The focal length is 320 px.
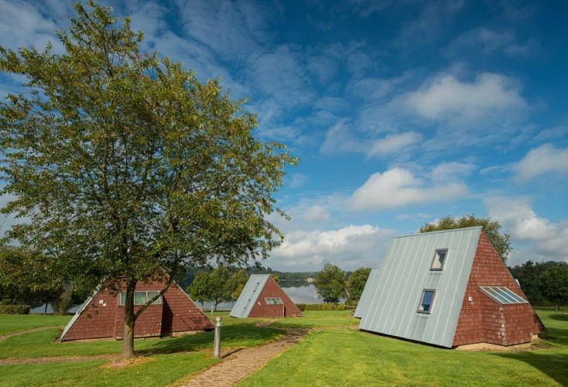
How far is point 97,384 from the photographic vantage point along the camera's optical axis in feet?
36.5

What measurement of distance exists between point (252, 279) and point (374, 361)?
35.8m

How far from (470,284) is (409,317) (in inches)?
178

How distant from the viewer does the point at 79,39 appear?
13703 millimetres

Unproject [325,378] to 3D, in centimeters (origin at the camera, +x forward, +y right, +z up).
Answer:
(1131, 145, -646)

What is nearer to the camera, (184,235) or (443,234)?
(184,235)

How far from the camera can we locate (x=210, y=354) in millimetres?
15141

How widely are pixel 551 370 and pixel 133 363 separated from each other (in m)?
17.0

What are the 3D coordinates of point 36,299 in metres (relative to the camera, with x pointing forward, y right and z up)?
(60.78, -46.49, -19.86)

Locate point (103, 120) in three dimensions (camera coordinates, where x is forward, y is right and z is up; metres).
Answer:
(13.05, -7.29, 2.95)

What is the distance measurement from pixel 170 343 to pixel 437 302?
17447mm

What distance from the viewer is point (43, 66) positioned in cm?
1245

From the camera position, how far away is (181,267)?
54.1 feet

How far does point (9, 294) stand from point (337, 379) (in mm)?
65855

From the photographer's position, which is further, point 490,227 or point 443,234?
point 490,227

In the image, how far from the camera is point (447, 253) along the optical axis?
23.2 metres

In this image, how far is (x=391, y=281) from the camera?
86.2ft

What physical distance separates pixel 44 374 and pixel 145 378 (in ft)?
16.5

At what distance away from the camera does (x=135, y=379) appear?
37.5 feet

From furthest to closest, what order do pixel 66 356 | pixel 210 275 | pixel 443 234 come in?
pixel 210 275 > pixel 443 234 > pixel 66 356

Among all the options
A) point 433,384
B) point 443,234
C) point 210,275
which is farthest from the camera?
point 210,275

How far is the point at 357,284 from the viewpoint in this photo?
2864 inches

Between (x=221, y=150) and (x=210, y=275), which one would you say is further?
(x=210, y=275)
